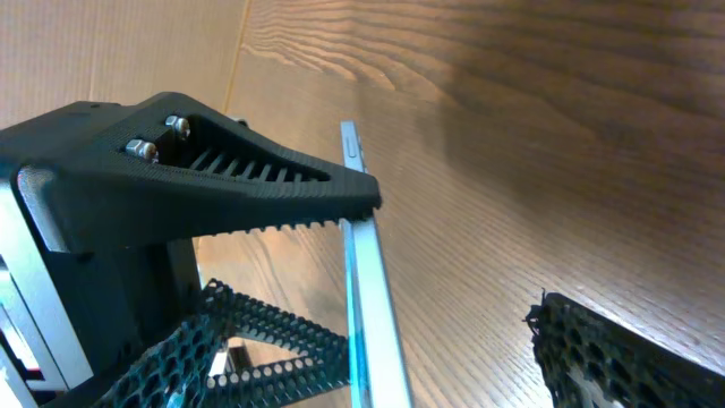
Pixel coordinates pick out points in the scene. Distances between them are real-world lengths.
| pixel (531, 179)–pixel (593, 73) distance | 5.6 cm |
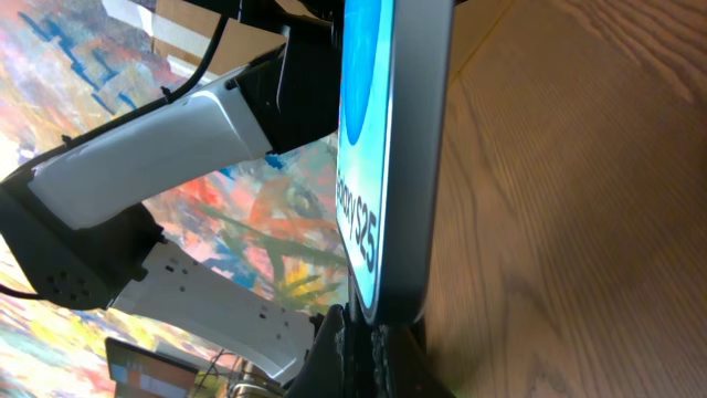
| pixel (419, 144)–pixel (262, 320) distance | 35.6 cm |
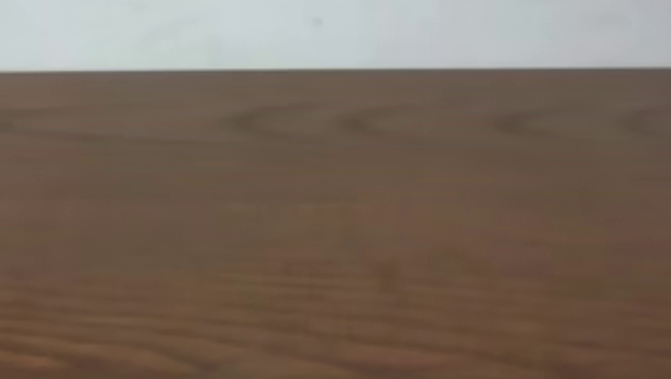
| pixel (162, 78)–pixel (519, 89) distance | 29.6 cm |
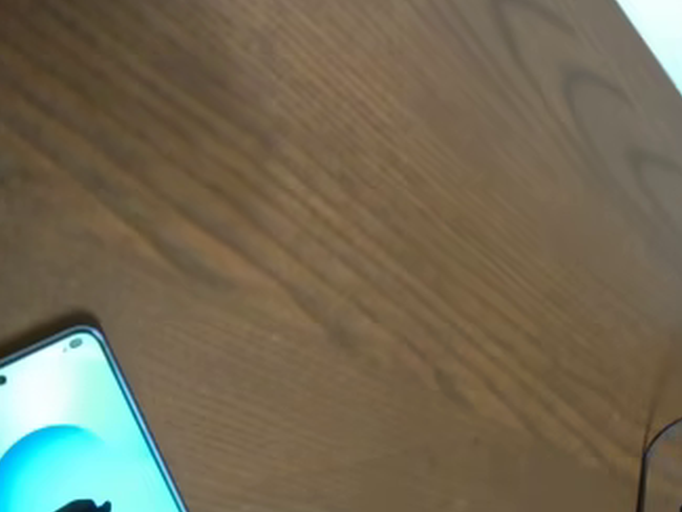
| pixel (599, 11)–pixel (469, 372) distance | 30.8 cm |
